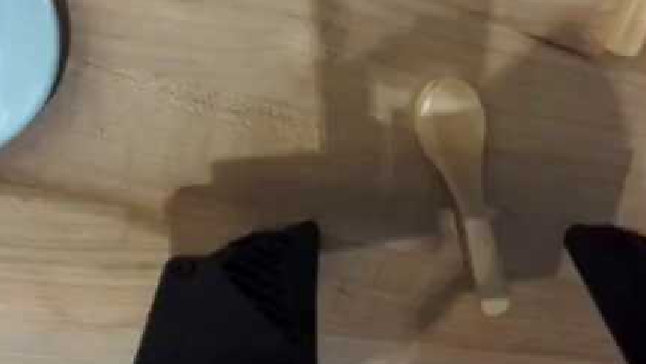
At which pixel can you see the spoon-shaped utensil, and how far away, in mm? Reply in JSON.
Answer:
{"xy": [461, 182], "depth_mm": 211}

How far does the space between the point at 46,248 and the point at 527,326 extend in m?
0.207

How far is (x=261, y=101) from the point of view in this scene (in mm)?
181

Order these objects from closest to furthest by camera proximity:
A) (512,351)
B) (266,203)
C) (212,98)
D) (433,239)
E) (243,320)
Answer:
(243,320) < (212,98) < (266,203) < (433,239) < (512,351)

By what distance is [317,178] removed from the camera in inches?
7.79

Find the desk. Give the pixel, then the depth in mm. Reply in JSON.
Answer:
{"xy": [144, 256], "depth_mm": 195}

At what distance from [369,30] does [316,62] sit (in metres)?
0.020

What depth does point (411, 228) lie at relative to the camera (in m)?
0.216

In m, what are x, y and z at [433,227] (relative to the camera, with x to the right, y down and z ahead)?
(0.044, 0.018, 0.218)

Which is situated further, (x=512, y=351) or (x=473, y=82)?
(x=512, y=351)

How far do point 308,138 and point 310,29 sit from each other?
0.036 metres

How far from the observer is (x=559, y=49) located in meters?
0.197

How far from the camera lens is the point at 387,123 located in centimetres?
19.4

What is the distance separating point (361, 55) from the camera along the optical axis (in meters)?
0.182

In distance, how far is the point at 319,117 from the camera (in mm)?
188

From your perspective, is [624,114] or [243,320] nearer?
[243,320]

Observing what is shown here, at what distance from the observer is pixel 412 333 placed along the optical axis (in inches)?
9.48

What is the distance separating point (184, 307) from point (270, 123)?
3.13 inches

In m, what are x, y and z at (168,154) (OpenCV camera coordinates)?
(-0.051, -0.009, 0.182)
